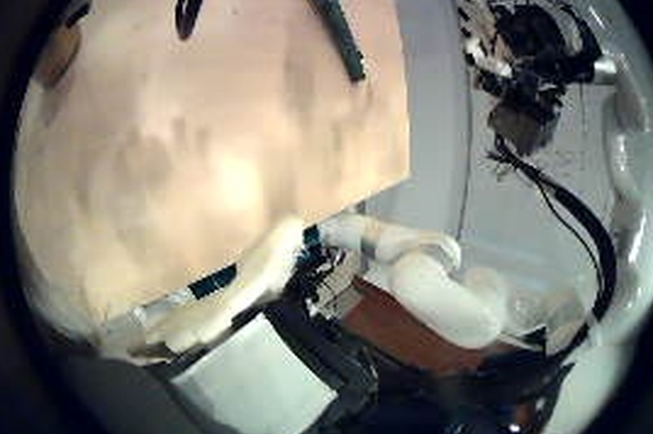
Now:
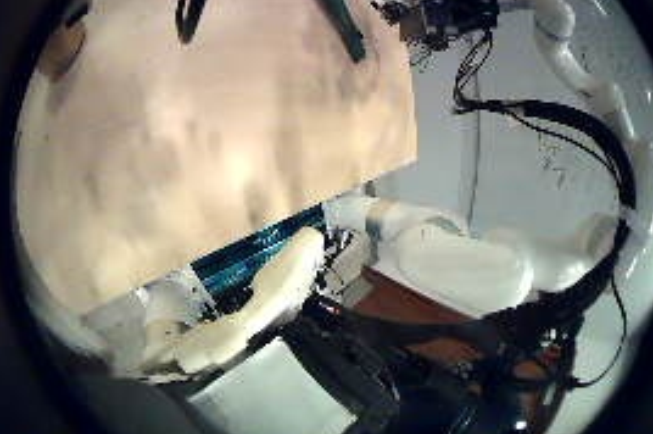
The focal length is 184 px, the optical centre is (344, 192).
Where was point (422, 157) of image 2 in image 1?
[416, 174]
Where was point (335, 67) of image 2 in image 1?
[332, 83]
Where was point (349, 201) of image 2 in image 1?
[344, 220]
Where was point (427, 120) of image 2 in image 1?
[421, 136]
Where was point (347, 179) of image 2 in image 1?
[341, 198]
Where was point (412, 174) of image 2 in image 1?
[404, 188]
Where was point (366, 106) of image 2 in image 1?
[363, 125]
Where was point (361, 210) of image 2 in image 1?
[356, 231]
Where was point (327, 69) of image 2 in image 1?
[325, 85]
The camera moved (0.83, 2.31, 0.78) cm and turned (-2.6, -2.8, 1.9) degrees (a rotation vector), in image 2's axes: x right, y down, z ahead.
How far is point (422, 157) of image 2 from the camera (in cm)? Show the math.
In image 1: (416, 174)
Lens distortion: small
Corrected for the turn = (416, 174) rotated by (2.6, 2.8, -1.9) degrees = (426, 162)
Disparity in y = 162 − 157 = 5 px, too small to triangulate
Estimated depth ≈ 112.8 cm
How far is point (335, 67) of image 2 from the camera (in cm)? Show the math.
In image 1: (332, 83)
Lens distortion: too large to triangulate
Estimated depth ≈ 35.5 cm
